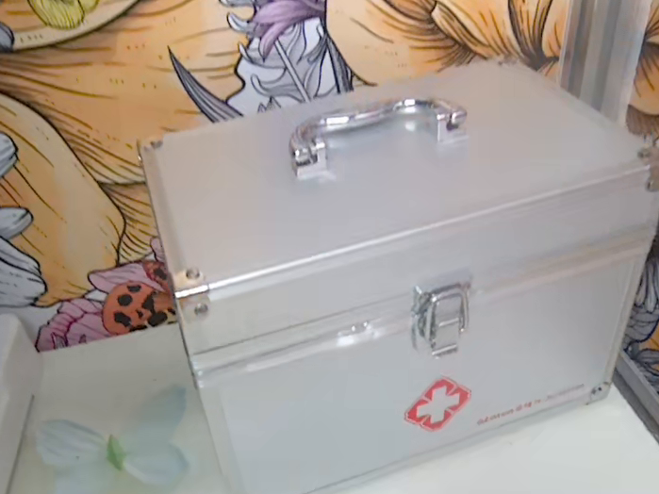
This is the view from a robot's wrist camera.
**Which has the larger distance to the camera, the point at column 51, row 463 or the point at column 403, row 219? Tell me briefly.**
The point at column 51, row 463 is further.

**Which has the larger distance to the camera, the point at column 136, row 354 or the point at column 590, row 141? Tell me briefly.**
The point at column 136, row 354 is further.

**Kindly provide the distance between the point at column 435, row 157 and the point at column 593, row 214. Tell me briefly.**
My estimate is 3.3 in.

